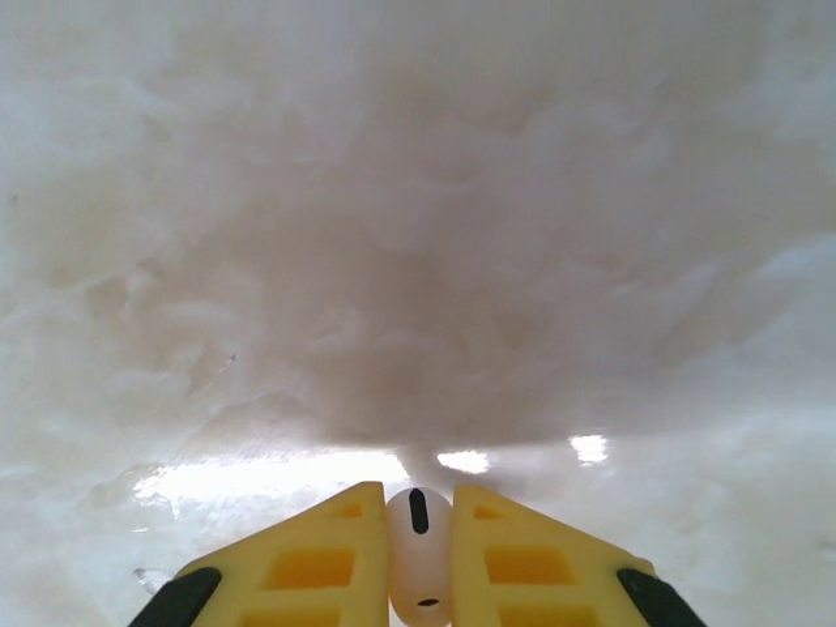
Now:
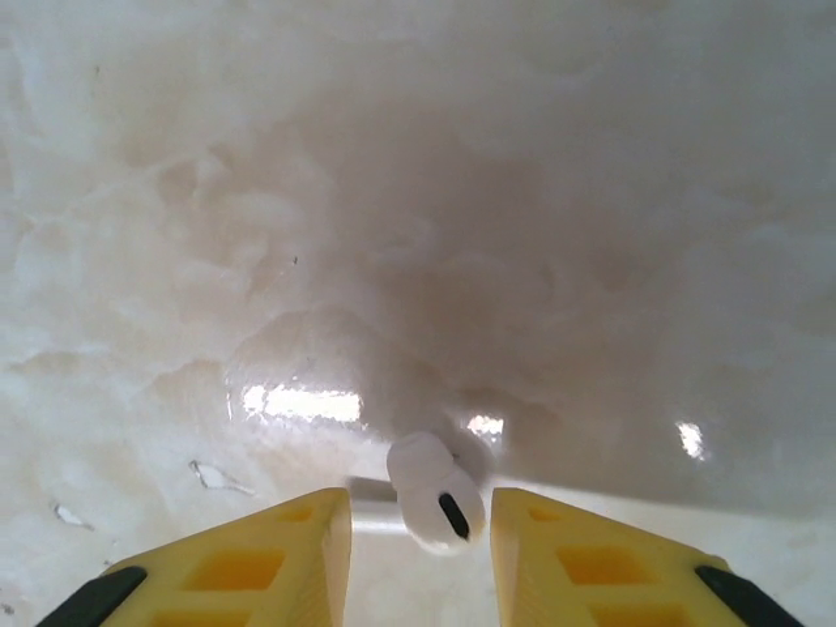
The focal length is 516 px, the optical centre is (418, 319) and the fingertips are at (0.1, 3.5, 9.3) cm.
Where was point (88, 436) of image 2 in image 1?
[6, 568]
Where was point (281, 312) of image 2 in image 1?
[223, 407]
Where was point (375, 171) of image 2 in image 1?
[302, 272]
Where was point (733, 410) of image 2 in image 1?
[618, 432]
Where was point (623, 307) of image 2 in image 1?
[525, 360]
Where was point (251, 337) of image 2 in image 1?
[194, 434]
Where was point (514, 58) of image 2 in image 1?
[413, 172]
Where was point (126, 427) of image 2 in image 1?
[56, 548]
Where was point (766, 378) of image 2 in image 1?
[639, 403]
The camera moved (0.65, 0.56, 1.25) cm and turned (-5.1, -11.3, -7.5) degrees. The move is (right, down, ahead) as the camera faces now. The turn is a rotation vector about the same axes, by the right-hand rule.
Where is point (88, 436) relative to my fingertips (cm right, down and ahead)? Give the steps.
Match in image 1: (6, 568)
Lens distortion: small
With the camera's turn undone = (6, 568) rotated by (5.1, 11.3, 7.5) degrees = (140, 447)
Parallax in x = 140 − 88 = 52 px
Pixels from centre = 140 − 418 = -278 px
Depth = (focal length × move right − pixels from centre × move ahead) ÷ parallax = (516 × 0.65 − (-278) × 1.25) ÷ 52 = (335.4 − (-347.5)) ÷ 52 = 682.9 ÷ 52 = 13.1 cm
Right of the camera = (x − centre x) × depth ÷ focal length = (88 − 418) × 13.1 ÷ 516 = -8.4 cm
Down from the camera = (y − centre y) × depth ÷ focal length = (436 − 319) × 13.1 ÷ 516 = 3.0 cm
Offset = (right, down, depth) − fingertips = (-8.4, 3.0, 13.1) − (0.1, 3.5, 9.3) = (-8.5, -0.5, 3.8) cm
Between the fingers? no
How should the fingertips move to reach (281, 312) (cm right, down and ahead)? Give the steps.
Match in image 1: (223, 407)
Lens distortion: small
With the camera's turn undone = (223, 407) rotated by (5.1, 11.3, 7.5) degrees = (327, 339)
Parallax in x = 327 − 281 = 46 px
Pixels from centre = 327 − 418 = -91 px
Depth = (focal length × move right − pixels from centre × move ahead) ÷ parallax = (516 × 0.65 − (-91) × 1.25) ÷ 46 = (335.4 − (-113.75)) ÷ 46 = 449.15 ÷ 46 = 9.8 cm
Right of the camera = (x − centre x) × depth ÷ focal length = (281 − 418) × 9.8 ÷ 516 = -2.6 cm
Down from the camera = (y − centre y) × depth ÷ focal length = (312 − 319) × 9.8 ÷ 516 = -0.1 cm
Offset = (right, down, depth) − fingertips = (-2.6, -0.1, 9.8) − (0.1, 3.5, 9.3) = (-2.7, -3.6, 0.5) cm
Between the fingers? no
